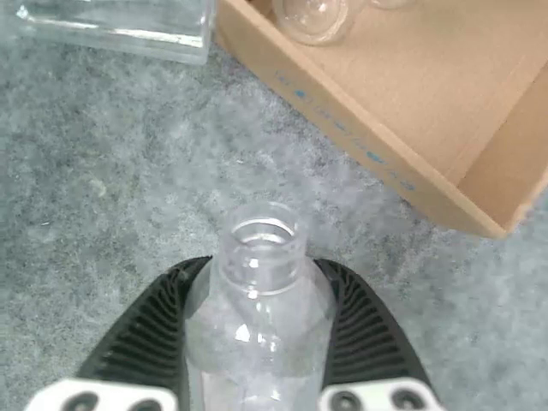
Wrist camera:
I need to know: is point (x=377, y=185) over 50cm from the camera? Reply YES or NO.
NO
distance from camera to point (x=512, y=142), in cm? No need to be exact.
21cm
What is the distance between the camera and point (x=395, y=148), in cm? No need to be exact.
16cm
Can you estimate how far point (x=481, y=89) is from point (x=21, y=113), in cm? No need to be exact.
24cm
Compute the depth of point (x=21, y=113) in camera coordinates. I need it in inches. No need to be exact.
7in
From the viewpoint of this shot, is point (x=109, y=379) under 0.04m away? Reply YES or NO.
NO
